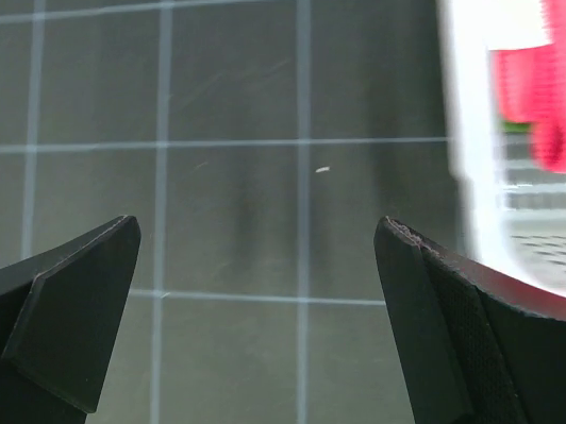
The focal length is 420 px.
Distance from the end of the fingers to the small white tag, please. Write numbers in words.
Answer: sixteen centimetres
